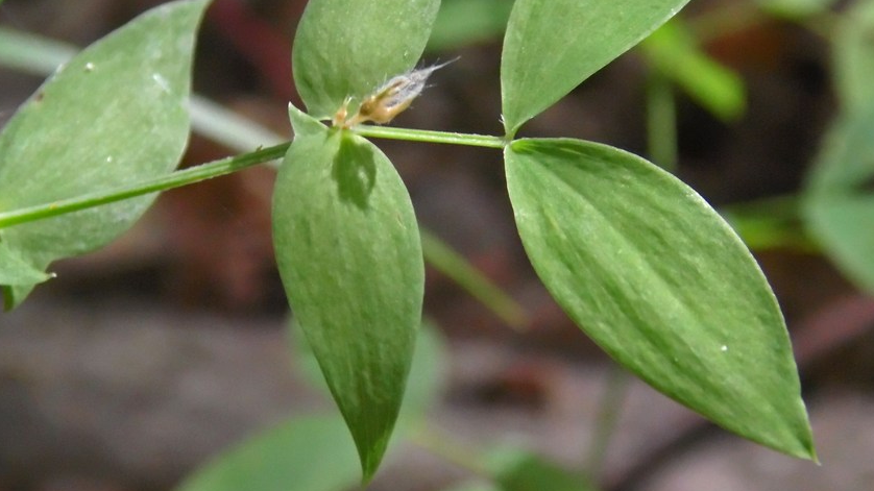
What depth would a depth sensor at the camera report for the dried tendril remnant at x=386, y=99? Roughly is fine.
14 centimetres

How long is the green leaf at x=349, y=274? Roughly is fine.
2 centimetres

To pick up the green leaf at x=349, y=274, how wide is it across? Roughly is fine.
1 centimetre

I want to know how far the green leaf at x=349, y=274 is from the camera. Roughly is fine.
14 centimetres

